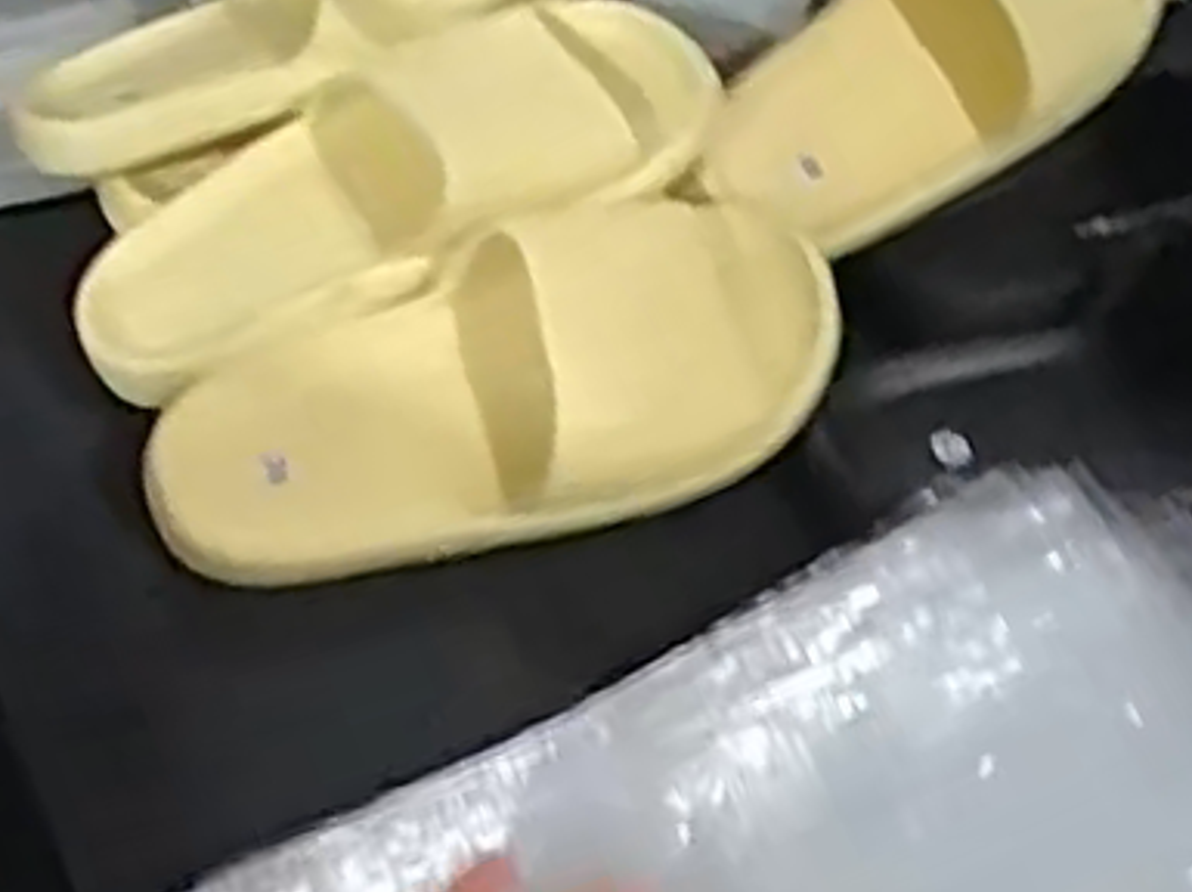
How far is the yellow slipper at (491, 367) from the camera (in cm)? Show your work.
Edges: (141, 477), (840, 305)
Real size across the line of sight ≈ 26.2 cm
Size in the image = √((840 - 141)² + (477 - 305)²) = 720 px
Focal length ≈ 1800 px
Depth = focal length × real size / size in the image = 1800 × 26.2 / 720 = 65.5 cm
